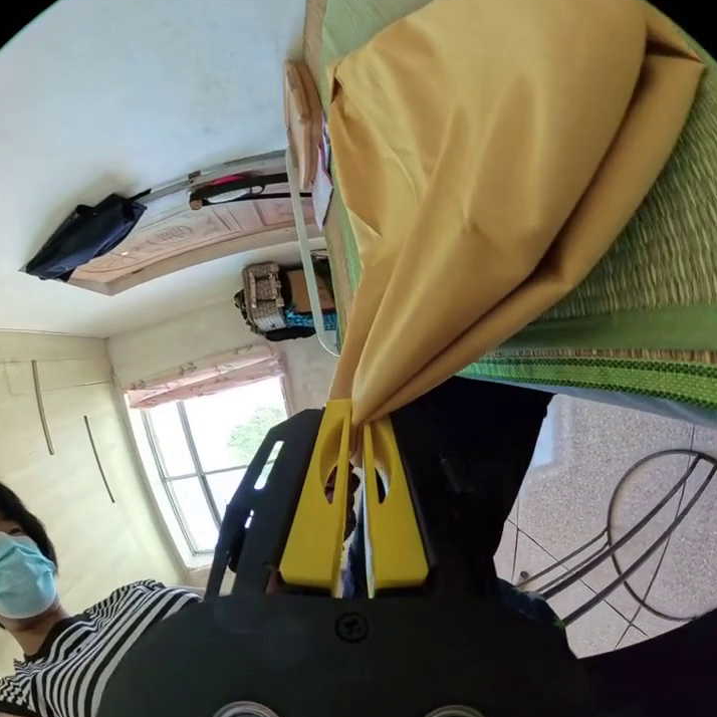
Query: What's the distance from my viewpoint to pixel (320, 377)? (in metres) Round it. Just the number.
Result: 3.1
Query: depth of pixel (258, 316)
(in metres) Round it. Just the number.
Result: 2.4
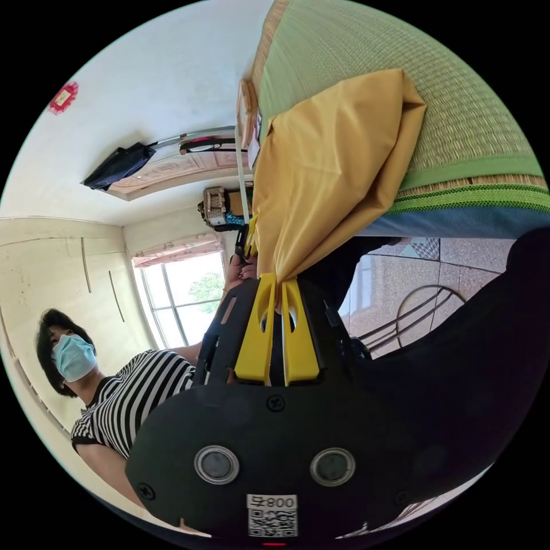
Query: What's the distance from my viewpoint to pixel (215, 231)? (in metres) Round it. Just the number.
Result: 3.0
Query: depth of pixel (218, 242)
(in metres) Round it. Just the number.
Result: 3.0
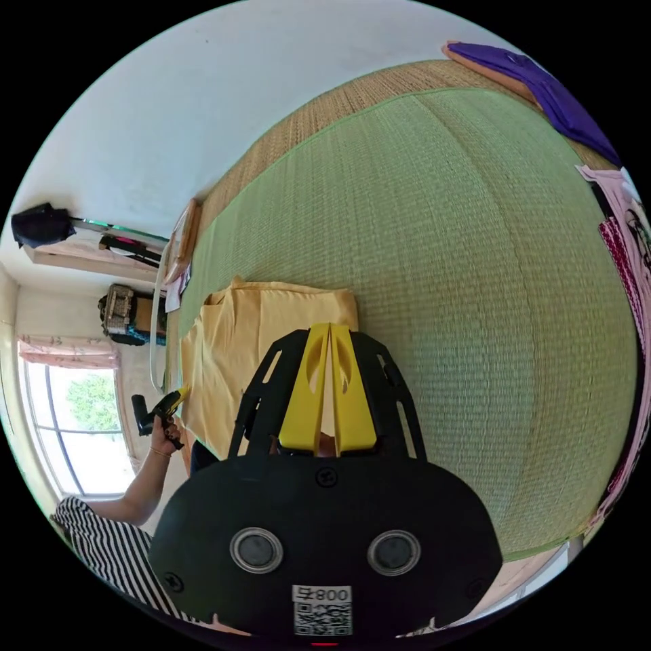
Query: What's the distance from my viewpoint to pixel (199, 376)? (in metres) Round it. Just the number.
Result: 0.5
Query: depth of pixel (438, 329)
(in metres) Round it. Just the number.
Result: 0.2
